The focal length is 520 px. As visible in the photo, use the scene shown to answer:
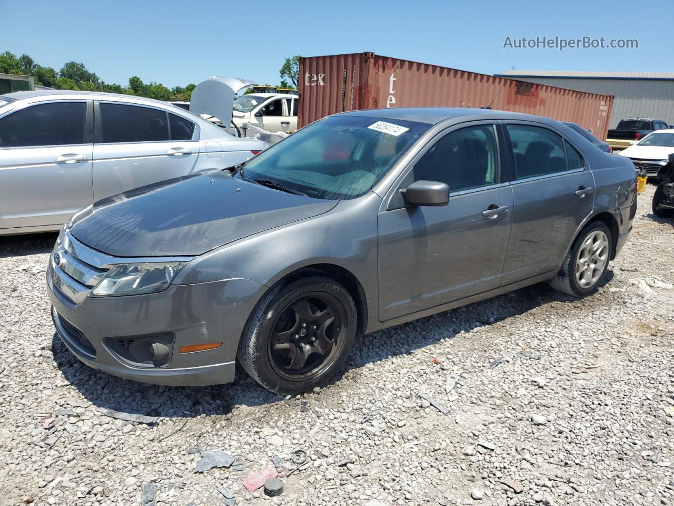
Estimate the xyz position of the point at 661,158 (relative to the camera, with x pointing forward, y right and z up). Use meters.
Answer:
(13.80, 8.62, 2.50)

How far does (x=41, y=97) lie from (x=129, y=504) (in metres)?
4.53

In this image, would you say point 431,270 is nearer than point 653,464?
No

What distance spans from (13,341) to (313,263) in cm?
224

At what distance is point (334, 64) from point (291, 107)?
4.80 m

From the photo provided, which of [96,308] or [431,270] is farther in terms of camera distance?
[431,270]

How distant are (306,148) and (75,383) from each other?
219 centimetres

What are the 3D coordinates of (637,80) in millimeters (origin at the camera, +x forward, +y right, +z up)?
(41938, 24229, 13867)

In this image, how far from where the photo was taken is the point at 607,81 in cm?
4347

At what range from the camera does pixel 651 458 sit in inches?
106

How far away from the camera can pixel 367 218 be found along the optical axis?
3.09 m

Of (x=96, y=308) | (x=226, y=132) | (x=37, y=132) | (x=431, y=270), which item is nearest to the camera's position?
(x=96, y=308)

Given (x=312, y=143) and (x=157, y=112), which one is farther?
(x=157, y=112)

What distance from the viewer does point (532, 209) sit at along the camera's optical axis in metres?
3.92

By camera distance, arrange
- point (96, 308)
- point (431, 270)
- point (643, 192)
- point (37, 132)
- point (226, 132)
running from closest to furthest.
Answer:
1. point (96, 308)
2. point (431, 270)
3. point (37, 132)
4. point (226, 132)
5. point (643, 192)

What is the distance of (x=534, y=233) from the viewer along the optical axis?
4.01m

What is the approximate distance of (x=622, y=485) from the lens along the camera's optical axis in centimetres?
250

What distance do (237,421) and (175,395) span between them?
0.45 meters

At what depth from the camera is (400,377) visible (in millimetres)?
3379

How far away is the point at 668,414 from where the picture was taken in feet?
10.2

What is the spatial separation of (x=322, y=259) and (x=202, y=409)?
42.6 inches

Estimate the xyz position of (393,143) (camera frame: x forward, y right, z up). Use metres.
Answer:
(3.50, 0.38, 0.74)

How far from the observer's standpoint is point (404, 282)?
331cm
